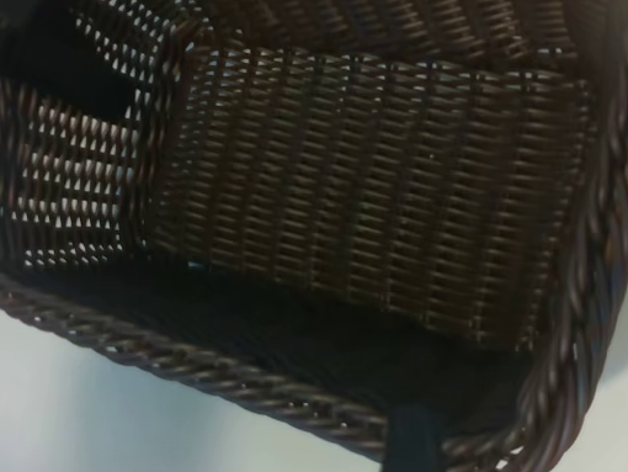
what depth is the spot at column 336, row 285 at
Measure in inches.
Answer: 12.6in.
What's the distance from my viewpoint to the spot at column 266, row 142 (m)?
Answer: 0.360m.
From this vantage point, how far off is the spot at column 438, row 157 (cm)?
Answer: 31.5cm.
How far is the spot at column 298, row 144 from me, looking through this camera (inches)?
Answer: 13.8in.
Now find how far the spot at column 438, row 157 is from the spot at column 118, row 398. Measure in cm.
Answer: 23.8cm.
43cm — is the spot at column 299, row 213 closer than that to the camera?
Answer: Yes.
